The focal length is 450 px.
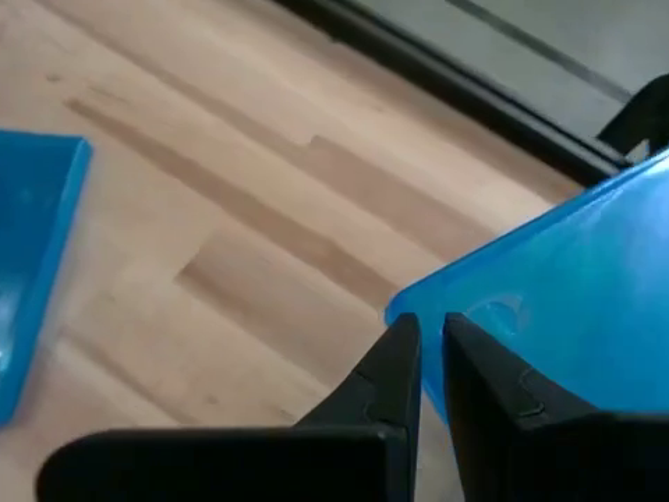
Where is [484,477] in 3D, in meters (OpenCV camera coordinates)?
(0.023, 0.035, 0.067)

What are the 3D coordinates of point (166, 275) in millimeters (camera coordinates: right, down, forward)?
(-79, 12, 226)

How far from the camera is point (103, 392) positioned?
0.203 meters

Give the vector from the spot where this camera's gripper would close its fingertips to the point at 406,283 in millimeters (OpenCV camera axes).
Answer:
(15, -1, 126)

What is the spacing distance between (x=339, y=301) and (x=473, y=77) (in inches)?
6.58

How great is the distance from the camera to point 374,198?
0.830 feet

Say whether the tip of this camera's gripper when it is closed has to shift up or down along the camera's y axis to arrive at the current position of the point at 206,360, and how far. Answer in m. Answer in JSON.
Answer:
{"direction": "down", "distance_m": 0.031}

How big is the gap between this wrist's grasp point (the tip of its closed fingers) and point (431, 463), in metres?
0.121

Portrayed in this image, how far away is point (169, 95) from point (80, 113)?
1.83 inches

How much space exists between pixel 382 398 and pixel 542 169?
25.3 centimetres

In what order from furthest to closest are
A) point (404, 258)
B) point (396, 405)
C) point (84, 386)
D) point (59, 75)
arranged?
point (59, 75) → point (404, 258) → point (84, 386) → point (396, 405)

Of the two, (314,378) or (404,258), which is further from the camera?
(404,258)

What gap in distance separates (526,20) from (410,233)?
1.760 m

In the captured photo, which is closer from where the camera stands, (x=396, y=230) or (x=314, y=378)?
(x=314, y=378)

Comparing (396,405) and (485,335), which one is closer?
(396,405)

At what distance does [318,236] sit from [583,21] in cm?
193.8

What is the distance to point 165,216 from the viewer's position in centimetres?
23.9

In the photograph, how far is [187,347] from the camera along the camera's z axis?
0.697ft

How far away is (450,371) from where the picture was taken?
8.3 cm

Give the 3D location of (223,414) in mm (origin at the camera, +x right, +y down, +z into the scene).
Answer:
(-47, 71, 201)

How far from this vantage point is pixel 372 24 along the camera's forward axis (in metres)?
0.289

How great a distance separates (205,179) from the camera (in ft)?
0.819

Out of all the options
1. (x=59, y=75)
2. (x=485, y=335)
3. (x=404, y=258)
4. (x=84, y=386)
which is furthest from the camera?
(x=59, y=75)

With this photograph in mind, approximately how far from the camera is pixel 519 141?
27.5 centimetres

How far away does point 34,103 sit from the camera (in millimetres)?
260

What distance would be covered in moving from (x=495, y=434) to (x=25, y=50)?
321mm

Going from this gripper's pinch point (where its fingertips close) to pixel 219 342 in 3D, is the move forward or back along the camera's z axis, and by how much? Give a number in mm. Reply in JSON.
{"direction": "forward", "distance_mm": 107}
